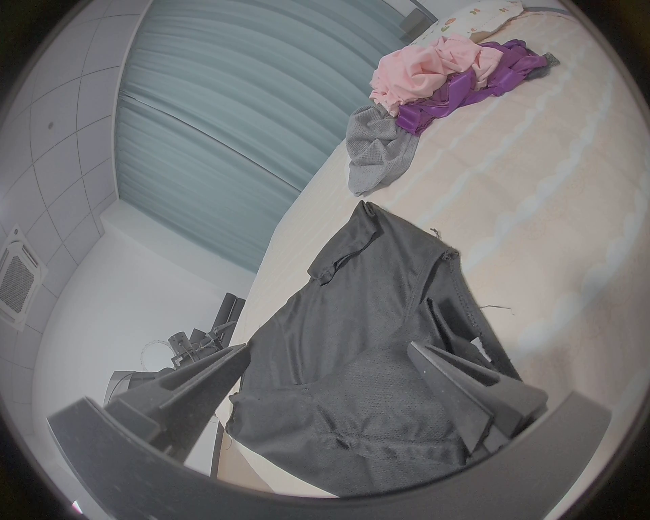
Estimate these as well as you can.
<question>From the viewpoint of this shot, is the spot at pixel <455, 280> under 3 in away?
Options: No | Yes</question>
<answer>No</answer>
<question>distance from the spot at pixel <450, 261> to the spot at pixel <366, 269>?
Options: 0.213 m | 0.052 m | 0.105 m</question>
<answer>0.105 m</answer>
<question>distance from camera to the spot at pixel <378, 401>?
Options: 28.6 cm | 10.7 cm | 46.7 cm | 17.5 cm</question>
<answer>10.7 cm</answer>
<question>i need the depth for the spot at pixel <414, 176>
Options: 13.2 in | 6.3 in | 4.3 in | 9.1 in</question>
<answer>9.1 in</answer>
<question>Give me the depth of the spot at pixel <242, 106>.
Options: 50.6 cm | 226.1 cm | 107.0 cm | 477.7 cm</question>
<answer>107.0 cm</answer>
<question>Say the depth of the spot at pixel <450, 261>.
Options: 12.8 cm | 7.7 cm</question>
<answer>12.8 cm</answer>
